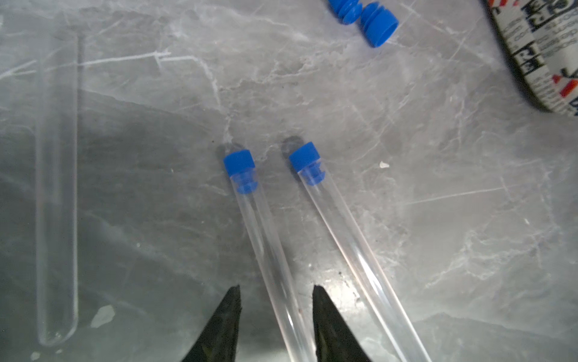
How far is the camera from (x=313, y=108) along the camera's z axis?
123 mm

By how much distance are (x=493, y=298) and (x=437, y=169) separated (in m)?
0.080

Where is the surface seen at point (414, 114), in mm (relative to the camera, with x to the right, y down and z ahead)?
(85, -39, 128)

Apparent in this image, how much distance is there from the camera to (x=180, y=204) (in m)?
0.114

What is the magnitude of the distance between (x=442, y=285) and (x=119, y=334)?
0.184 m

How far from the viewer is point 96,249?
4.30 inches

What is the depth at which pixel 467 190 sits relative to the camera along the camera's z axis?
127mm

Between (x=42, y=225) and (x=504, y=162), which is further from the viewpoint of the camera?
(x=504, y=162)

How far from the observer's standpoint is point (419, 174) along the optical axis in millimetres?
125

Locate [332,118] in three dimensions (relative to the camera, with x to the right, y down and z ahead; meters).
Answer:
(0.032, -0.036, 0.124)

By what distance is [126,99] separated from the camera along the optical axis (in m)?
0.116

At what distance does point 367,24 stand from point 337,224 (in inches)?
4.49

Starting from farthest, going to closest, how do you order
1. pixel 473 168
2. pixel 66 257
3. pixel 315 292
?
pixel 473 168 → pixel 66 257 → pixel 315 292

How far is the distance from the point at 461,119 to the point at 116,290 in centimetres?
22.5

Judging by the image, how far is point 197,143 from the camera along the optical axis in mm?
117

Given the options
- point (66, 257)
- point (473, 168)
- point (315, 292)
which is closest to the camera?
point (315, 292)

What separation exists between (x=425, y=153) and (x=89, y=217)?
0.199 metres

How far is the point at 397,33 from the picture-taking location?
131 millimetres

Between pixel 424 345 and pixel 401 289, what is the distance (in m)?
0.033

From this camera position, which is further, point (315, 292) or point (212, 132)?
point (212, 132)

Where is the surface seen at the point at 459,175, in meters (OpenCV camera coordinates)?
(0.113, -0.003, 0.127)

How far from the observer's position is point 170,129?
11.7 cm
